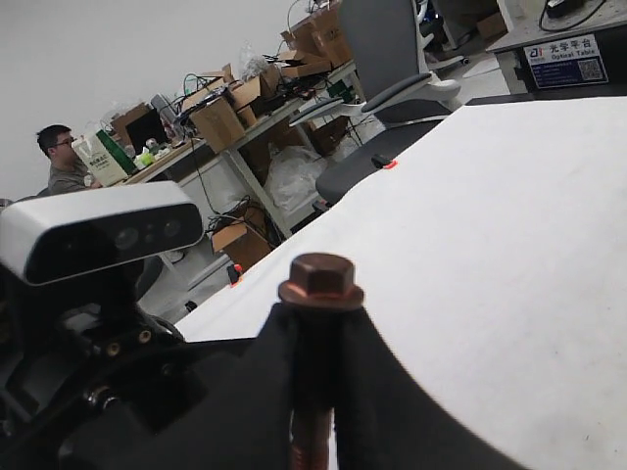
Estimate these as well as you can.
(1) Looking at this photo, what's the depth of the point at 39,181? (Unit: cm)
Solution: approx. 325.5 cm
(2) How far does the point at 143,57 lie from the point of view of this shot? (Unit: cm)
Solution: approx. 327.3 cm
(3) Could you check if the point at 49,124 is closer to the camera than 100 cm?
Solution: no
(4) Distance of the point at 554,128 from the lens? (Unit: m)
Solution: approx. 0.548 m
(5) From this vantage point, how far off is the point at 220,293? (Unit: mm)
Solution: approx. 657 mm
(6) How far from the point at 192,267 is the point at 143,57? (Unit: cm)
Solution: approx. 152.5 cm
